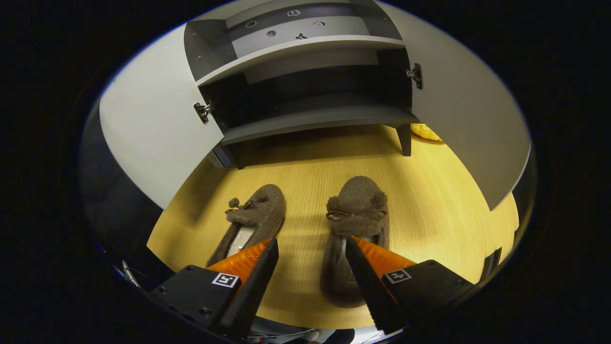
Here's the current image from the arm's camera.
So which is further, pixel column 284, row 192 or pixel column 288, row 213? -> Pixel column 284, row 192
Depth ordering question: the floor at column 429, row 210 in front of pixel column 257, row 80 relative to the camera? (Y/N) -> Y
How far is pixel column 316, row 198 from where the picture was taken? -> Approximately 29.6 cm
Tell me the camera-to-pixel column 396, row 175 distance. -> Approximately 28.6 cm
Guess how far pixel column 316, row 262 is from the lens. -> Approximately 20.0 cm
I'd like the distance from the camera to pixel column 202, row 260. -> Approximately 21.9 cm
